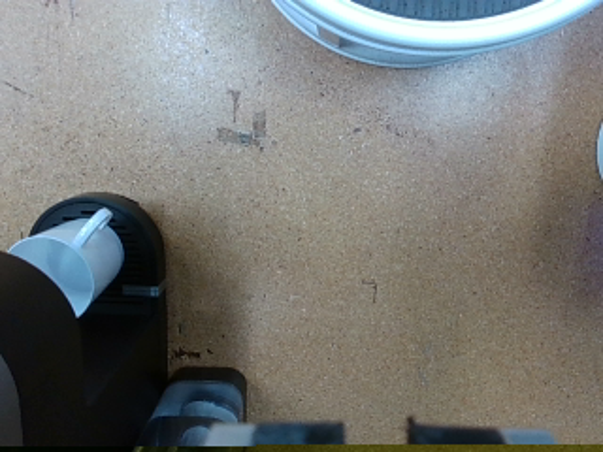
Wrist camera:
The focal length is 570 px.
> Point x=112, y=420 and point x=32, y=375: which is further from the camera?
point x=112, y=420
> What's the as-the-crow-flies distance from point x=502, y=240 to point x=319, y=245 (meters)?
0.172
> So how far away from us is point x=16, y=144 in this picture (meters)?
0.534
> Find the distance between point x=100, y=251 and the camera. In meters, please.
0.485
> What is the distance between point x=178, y=153 and point x=112, y=420, measured point to point (meters)?
0.237
> camera to point x=502, y=240 distance pls
In meters, please.
0.545
> Is point x=319, y=245 more than 1 meter from where the picture was taken?
no
> Estimate, in the real 3D scene, the distance from point x=32, y=375 to point x=16, y=144. In meters, please.
0.304
